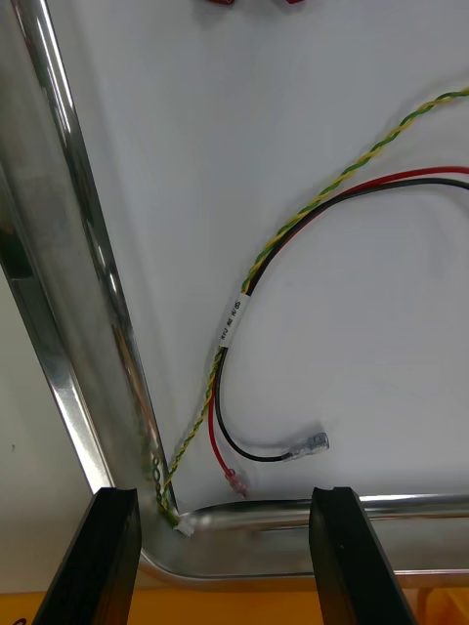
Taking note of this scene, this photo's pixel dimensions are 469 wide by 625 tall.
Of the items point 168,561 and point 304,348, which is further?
point 168,561

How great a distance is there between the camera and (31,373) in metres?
0.172

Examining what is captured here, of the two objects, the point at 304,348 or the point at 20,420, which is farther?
the point at 20,420

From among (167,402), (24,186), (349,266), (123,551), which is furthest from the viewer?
(167,402)

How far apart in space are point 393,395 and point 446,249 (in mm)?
61

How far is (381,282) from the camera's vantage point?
13.9 cm

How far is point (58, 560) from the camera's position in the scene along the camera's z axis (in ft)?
0.730

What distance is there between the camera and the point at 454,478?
0.562 ft

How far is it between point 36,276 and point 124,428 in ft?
0.233

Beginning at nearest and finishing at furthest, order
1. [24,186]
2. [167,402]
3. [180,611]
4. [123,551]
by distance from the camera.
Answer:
[123,551] → [24,186] → [167,402] → [180,611]

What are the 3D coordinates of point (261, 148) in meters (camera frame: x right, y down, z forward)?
(0.011, -0.053, 0.125)

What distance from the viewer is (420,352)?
14.9 centimetres

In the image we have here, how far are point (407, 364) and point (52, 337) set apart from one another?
132 mm

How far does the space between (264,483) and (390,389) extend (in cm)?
7.4

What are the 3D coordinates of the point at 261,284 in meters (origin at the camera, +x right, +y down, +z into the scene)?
(0.013, -0.010, 0.143)

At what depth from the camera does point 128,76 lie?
11.9 cm

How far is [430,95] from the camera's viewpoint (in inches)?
4.54

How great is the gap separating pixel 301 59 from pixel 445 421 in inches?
5.80

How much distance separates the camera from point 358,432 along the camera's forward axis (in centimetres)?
16.6

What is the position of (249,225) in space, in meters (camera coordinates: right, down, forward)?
(0.008, -0.030, 0.135)

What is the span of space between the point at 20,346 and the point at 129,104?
0.109 meters

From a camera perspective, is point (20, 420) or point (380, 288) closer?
point (380, 288)

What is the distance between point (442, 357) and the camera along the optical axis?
14.9cm
